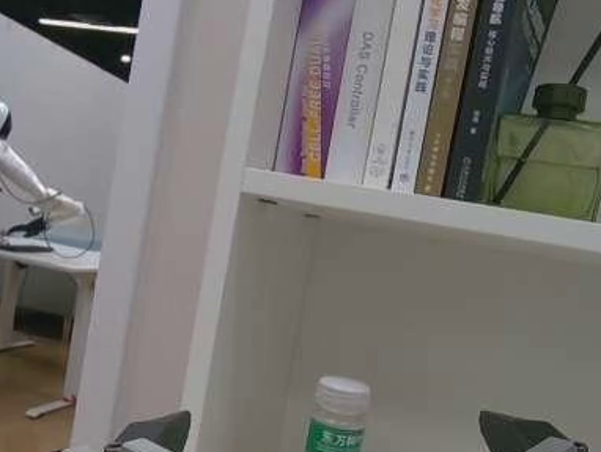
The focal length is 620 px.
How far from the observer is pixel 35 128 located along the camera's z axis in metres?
4.51

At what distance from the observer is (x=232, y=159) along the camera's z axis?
1.467ft

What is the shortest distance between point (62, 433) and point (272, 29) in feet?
8.57

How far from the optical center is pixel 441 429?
0.62 metres

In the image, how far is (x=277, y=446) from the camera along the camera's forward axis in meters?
0.66

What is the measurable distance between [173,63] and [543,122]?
1.406 ft

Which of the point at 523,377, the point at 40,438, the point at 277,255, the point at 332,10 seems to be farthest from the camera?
the point at 40,438

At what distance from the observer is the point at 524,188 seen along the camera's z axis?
1.650 feet

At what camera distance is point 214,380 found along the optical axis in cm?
45.5

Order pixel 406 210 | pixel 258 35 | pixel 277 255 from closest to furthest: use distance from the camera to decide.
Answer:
pixel 406 210, pixel 258 35, pixel 277 255

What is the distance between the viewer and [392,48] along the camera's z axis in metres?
0.48

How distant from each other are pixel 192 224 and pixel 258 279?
230mm

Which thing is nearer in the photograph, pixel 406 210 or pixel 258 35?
pixel 406 210

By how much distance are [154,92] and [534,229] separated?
1.627 feet

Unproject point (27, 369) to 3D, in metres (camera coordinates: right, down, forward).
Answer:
(-1.564, 0.821, 3.481)

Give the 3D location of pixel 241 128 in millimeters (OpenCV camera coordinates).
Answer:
(-42, -68, 448)

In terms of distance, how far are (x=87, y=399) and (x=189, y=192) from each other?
0.908 ft

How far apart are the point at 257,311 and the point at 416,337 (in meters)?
0.20

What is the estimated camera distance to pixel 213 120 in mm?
723

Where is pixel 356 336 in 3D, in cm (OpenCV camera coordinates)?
(5.9, 11.8, 65.3)

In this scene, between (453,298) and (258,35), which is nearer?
(258,35)

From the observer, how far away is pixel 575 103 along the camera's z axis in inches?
19.72
